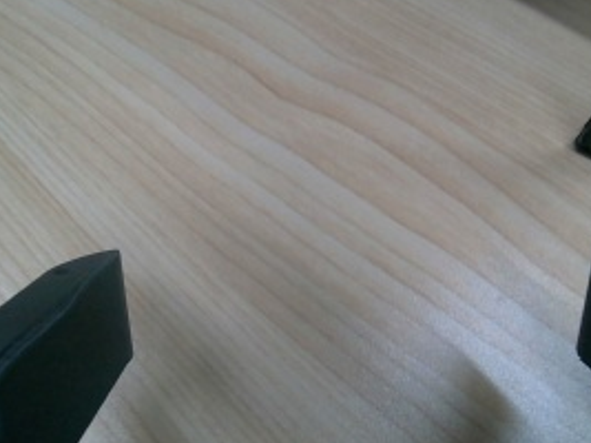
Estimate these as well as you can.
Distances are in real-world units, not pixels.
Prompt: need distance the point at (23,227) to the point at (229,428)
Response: roughly 71 mm

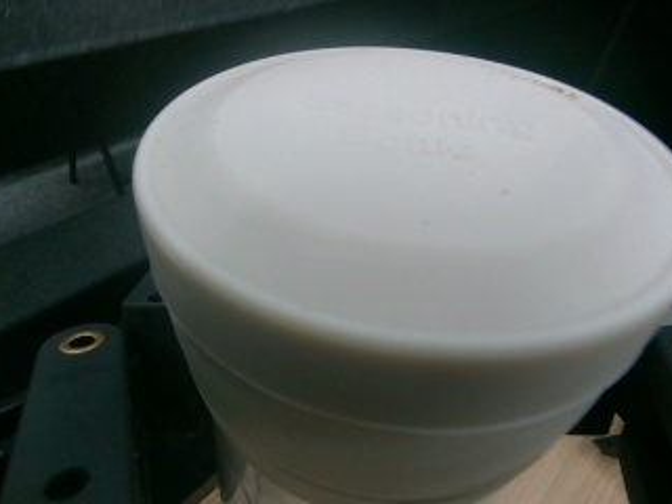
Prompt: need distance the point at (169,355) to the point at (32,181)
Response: roughly 1800 mm

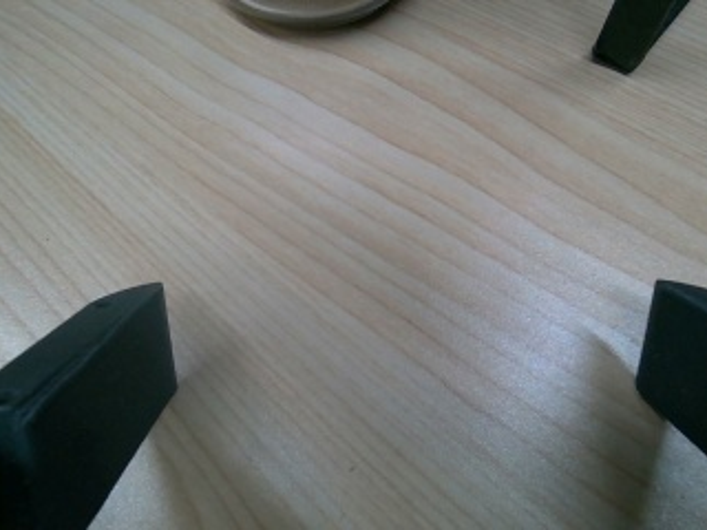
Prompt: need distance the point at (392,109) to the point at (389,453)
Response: roughly 89 mm

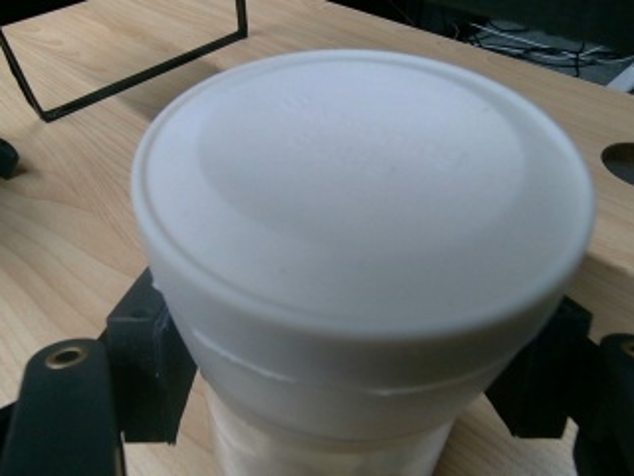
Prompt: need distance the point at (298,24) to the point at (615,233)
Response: roughly 360 mm

